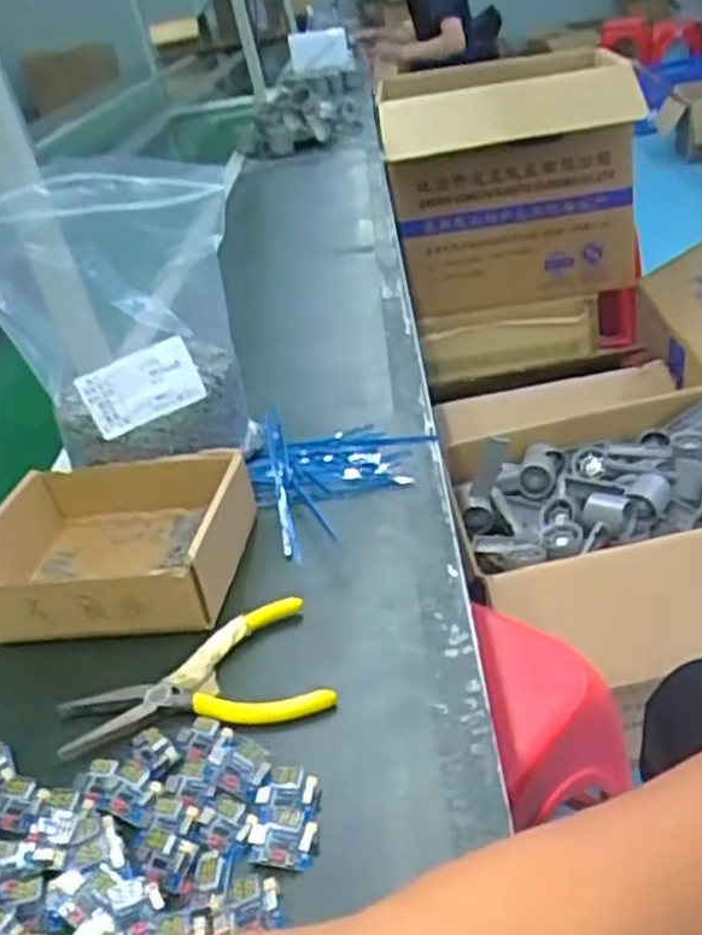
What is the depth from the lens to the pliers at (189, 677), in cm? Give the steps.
Edge pixels: (57, 755), (302, 599)
True size across the line of sight ≈ 16.8 cm
Apparent size = √((302 - 57)² + (755 - 599)²) = 290 px
Focal length ≈ 850 px
Depth = focal length · true size / apparent size = 850 · 16.8 / 290 = 49.2 cm
